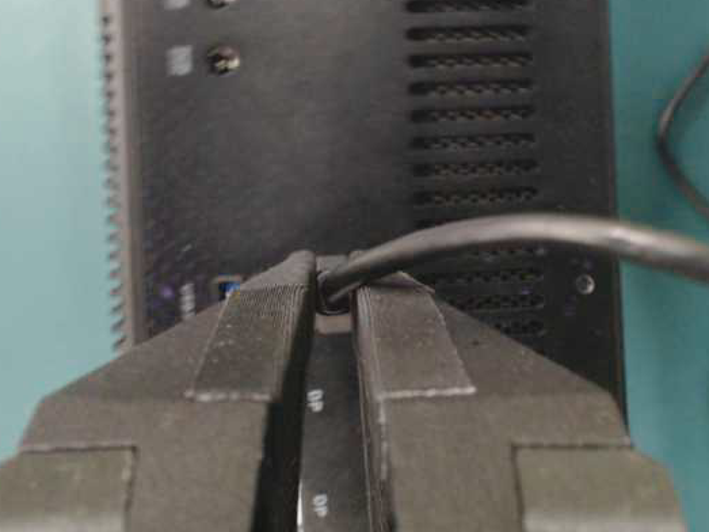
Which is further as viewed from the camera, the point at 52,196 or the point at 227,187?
the point at 52,196

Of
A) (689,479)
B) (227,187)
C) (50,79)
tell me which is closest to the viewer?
(227,187)

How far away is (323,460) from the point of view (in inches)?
7.68

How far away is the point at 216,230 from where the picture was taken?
19.0 cm

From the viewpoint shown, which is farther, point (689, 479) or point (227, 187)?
point (689, 479)

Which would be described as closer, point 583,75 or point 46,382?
point 583,75

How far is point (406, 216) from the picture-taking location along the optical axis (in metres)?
0.194

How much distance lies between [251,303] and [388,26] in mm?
90

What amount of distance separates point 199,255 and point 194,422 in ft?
0.346

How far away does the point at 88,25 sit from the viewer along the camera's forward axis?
0.349 metres

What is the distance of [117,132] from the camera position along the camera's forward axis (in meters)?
0.189

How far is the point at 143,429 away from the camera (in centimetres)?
8.6

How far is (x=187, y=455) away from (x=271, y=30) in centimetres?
12.6

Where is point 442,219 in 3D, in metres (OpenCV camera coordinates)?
(0.020, -0.010, 0.196)

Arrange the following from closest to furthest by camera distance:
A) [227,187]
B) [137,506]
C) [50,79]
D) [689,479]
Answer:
[137,506] < [227,187] < [50,79] < [689,479]

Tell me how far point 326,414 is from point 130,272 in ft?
0.173

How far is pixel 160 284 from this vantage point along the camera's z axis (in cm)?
18.9

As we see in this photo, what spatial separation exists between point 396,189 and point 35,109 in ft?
0.687

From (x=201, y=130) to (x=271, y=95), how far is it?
0.017 meters

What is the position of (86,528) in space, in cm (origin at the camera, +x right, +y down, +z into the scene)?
(-2.3, 2.2, 7.5)

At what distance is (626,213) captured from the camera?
0.385 metres

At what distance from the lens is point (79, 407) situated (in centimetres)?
8.9

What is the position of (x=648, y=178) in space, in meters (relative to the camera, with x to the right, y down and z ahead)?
(0.128, -0.038, 0.384)
